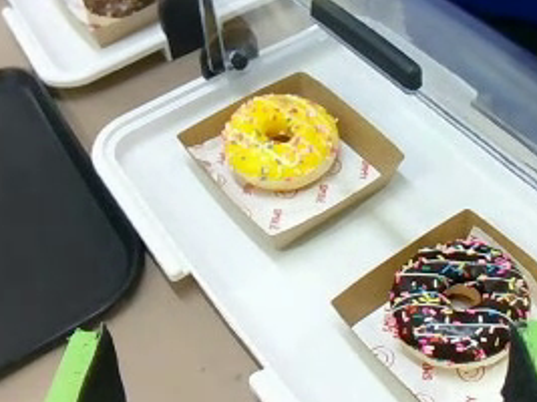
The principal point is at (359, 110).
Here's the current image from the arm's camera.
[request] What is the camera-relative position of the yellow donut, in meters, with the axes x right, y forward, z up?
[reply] (-0.065, 0.596, -0.022)
